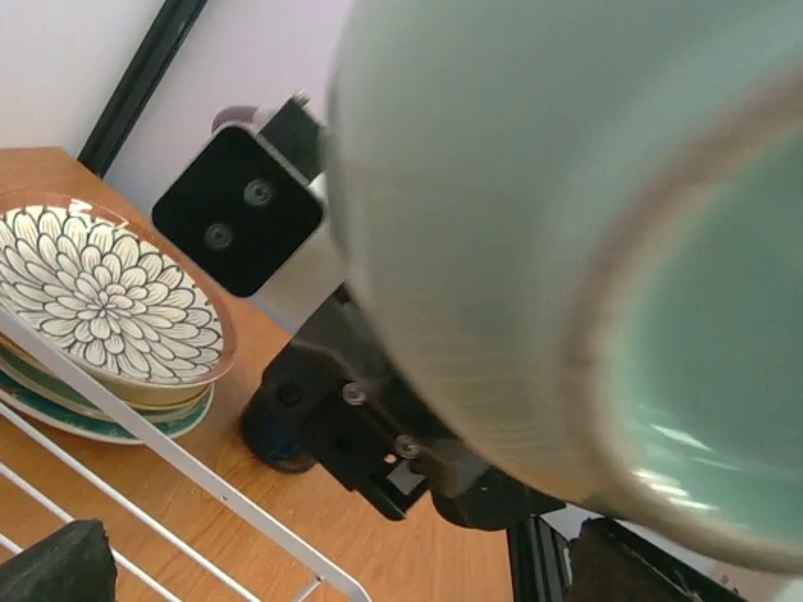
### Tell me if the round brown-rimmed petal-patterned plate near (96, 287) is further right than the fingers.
No.

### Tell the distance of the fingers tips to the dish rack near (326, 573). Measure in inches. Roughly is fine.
8 inches.

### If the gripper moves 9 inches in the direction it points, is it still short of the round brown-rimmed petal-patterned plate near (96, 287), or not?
Yes.

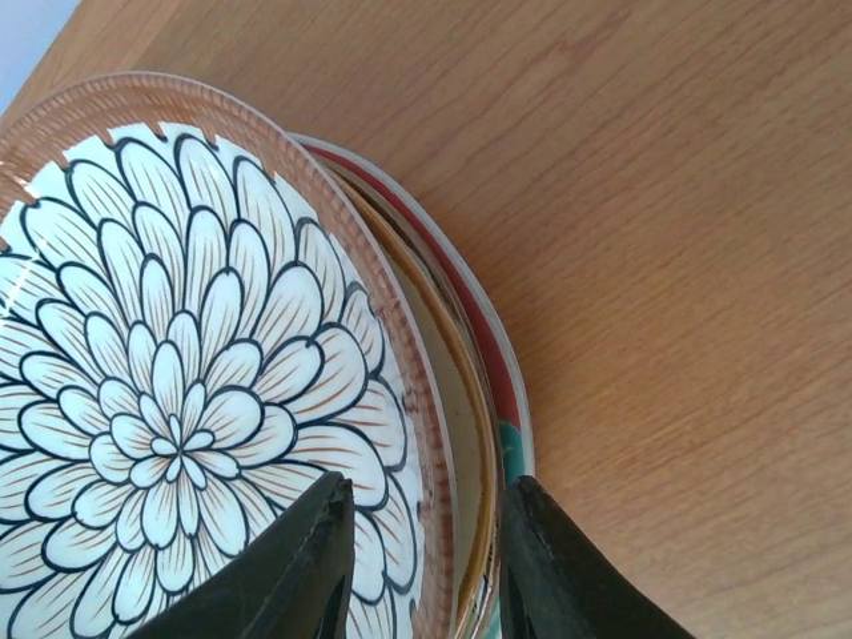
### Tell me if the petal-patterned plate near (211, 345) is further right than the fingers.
No.

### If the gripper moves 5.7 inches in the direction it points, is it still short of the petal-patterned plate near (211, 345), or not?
No.

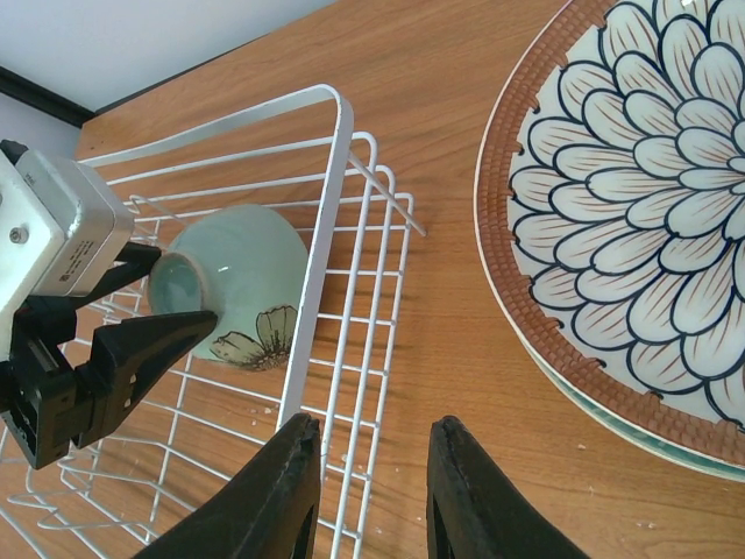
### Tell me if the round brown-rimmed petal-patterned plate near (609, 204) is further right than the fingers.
Yes.

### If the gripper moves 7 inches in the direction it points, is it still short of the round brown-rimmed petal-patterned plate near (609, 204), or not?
No.

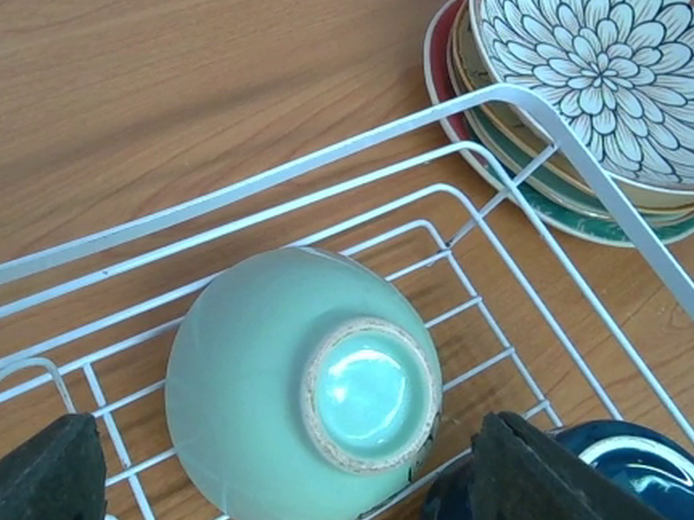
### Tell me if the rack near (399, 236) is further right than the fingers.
Yes.

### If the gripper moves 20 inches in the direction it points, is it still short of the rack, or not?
No.

